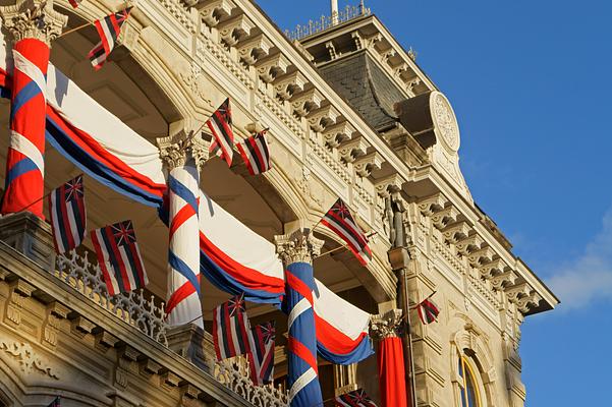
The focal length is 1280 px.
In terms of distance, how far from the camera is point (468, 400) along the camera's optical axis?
2942 centimetres

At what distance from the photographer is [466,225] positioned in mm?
30250

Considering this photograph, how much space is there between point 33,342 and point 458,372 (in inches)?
567

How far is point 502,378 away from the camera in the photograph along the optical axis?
30.9m

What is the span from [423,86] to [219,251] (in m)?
14.8

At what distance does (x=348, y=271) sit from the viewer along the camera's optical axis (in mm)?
28438

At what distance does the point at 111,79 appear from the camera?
23.7m

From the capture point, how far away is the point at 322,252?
27.3 meters

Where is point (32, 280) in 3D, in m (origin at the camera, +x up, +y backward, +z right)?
(-0.97, -16.12, -3.45)

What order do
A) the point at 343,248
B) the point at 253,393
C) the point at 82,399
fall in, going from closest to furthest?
the point at 82,399 → the point at 253,393 → the point at 343,248

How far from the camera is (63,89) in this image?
19453mm

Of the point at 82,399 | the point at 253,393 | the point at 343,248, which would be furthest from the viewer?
the point at 343,248

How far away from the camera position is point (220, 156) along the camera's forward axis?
23.7 metres

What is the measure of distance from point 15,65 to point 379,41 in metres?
16.4

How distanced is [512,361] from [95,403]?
16.6m

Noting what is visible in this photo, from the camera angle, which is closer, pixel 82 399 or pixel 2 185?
pixel 82 399

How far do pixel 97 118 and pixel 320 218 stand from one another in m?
6.87

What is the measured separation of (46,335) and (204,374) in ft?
9.96

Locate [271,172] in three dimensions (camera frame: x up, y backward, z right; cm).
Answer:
(60, -2453, -66)

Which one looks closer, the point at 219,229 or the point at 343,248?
the point at 219,229

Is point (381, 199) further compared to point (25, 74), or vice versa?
point (381, 199)

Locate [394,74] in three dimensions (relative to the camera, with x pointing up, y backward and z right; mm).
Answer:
(3474, -34500, 2389)

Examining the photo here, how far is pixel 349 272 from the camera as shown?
28438 millimetres
